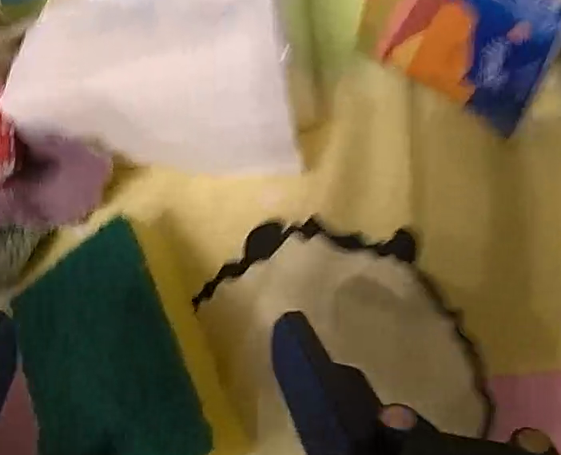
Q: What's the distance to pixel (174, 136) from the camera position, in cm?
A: Approximately 17.1 cm.
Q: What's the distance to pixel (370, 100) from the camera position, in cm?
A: Approximately 18.8 cm.
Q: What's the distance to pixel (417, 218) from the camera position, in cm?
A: Approximately 16.8 cm.
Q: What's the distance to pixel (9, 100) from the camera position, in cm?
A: Approximately 17.4 cm.
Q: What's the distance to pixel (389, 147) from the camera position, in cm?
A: Approximately 17.9 cm.
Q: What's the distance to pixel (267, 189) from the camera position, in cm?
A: Approximately 18.6 cm.
